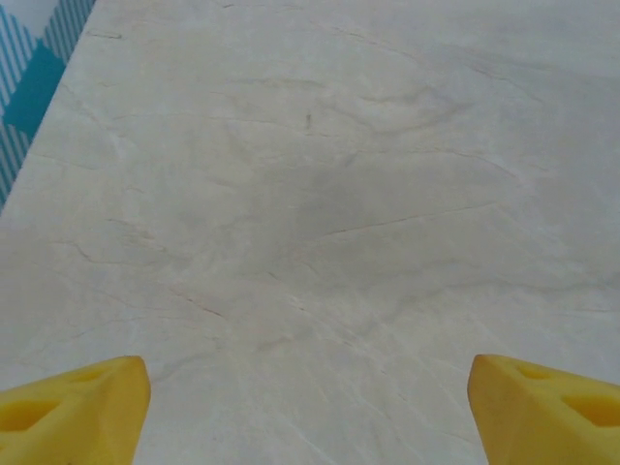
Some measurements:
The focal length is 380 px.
Q: Need depth of pixel (x=61, y=103) from the camera.
A: 313 mm
Q: Check whether the distance from the camera to pixel (x=428, y=130) exceeds 100 mm.
A: Yes
Q: Find the depth of pixel (x=234, y=377).
A: 219 mm
